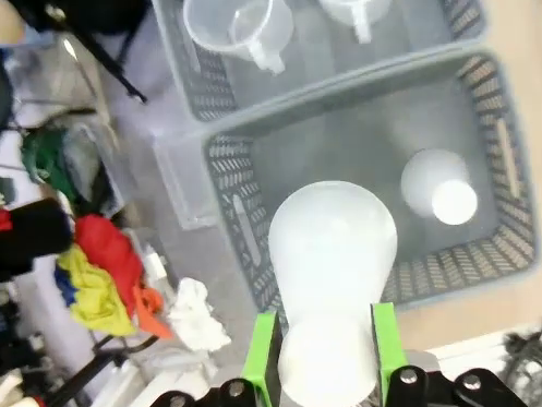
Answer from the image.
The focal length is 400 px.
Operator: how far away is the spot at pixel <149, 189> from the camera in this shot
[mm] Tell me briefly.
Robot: Estimated at 1573 millimetres.
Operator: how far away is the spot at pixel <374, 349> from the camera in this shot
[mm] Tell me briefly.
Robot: Estimated at 130 millimetres.
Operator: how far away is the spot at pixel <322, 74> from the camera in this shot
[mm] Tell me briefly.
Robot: Estimated at 462 millimetres.
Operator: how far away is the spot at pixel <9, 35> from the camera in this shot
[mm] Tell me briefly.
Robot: Estimated at 785 millimetres.
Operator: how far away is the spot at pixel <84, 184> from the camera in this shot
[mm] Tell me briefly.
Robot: Estimated at 1493 millimetres.
